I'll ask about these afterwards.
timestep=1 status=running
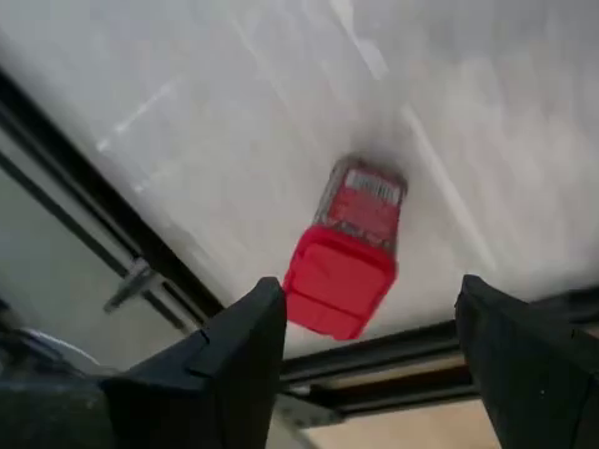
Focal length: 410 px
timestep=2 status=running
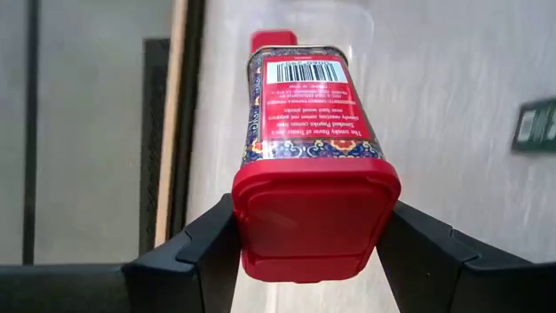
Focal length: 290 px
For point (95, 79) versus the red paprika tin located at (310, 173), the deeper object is point (95, 79).
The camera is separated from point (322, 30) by 36 cm.
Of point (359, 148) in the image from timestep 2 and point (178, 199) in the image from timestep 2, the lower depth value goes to point (359, 148) in the image from timestep 2.
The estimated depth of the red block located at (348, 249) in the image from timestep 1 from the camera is 16 cm.
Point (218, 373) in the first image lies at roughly 6 cm from the camera.
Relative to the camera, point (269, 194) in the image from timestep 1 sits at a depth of 27 cm.
